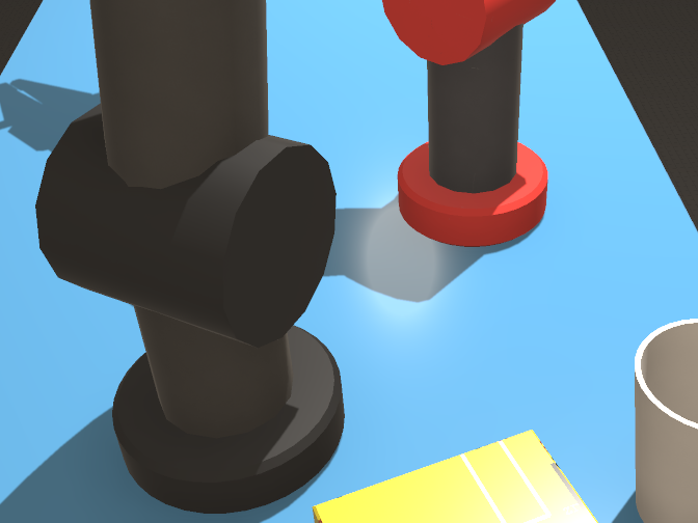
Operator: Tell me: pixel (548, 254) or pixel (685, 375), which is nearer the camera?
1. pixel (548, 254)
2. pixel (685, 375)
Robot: 2
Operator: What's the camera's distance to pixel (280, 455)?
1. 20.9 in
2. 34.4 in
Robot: 1
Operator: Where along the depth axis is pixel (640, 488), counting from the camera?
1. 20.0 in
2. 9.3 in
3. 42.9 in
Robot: 1
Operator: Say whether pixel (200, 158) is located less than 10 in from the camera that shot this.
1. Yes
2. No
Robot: 2
